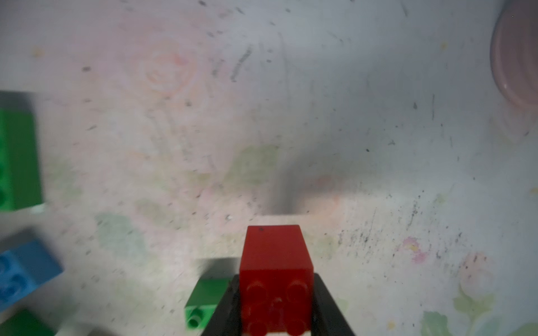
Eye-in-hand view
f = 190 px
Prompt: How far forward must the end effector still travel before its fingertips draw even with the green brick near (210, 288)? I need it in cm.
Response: 3.3

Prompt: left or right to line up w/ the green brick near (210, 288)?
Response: left

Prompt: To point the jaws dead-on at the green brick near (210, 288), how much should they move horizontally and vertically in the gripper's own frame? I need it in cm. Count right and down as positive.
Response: [-5.0, 5.5]

